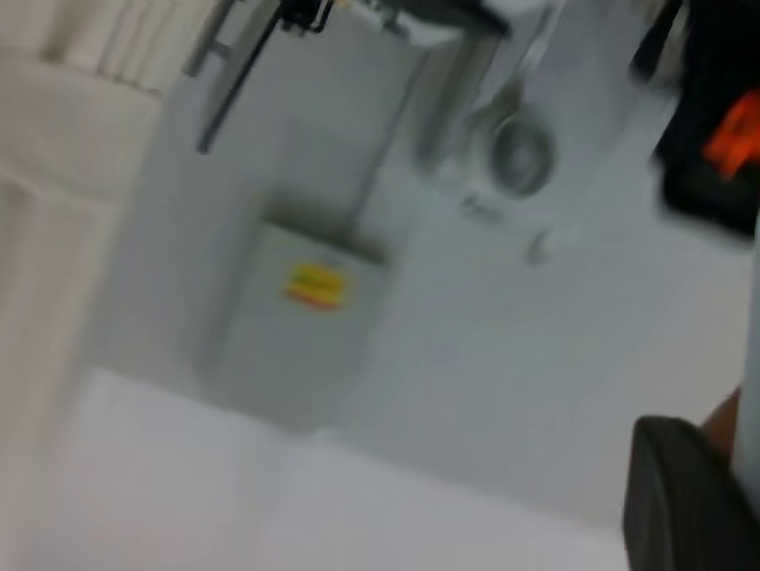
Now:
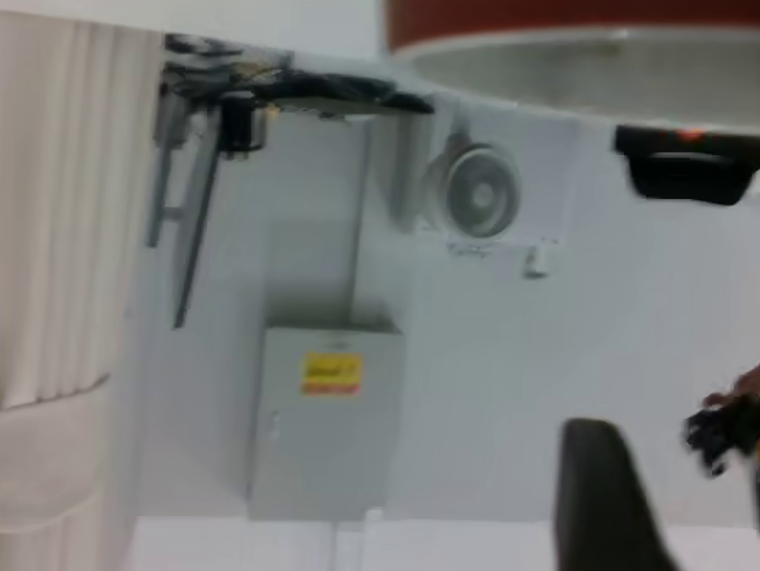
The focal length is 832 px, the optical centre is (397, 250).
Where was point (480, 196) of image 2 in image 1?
[519, 157]
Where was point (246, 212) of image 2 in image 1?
[278, 104]
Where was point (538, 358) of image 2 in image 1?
[512, 339]
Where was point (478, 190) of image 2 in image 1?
[519, 149]
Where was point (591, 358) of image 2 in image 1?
[563, 355]
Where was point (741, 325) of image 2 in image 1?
[714, 370]
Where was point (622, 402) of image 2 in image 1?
[577, 407]
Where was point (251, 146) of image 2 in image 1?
[311, 26]
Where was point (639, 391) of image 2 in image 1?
[598, 402]
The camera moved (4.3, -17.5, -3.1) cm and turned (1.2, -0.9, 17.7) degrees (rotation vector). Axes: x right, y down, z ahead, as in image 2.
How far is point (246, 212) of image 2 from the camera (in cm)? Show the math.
Match in image 1: (278, 104)
Lens distortion: small
Without the rotation = (278, 104) rotated by (-1.2, 0.9, -17.7) degrees = (256, 163)
Parallax in y = 163 - 212 = -49 px
Pixels from centre = 163 - 250 = -87 px
Depth = (focal length * move down - pixels from centre * move ahead) / parallax = (832 * (-17.5) - (-87) * (-3.1)) / (-49) = (-14560 - 269.7) / (-49) = -14829.7 / (-49) = 302.6 cm
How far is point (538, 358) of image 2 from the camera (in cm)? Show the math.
Match in image 1: (512, 339)
Lens distortion: small
Without the rotation = (512, 339) rotated by (-1.2, 0.9, -17.7) degrees = (550, 315)
Parallax in y = 315 - 358 = -43 px
Pixels from centre = 315 - 250 = 65 px
Depth = (focal length * move down - pixels from centre * move ahead) / parallax = (832 * (-17.5) - 65 * (-3.1)) / (-43) = (-14560 - (-201.5)) / (-43) = -14358.5 / (-43) = 333.9 cm
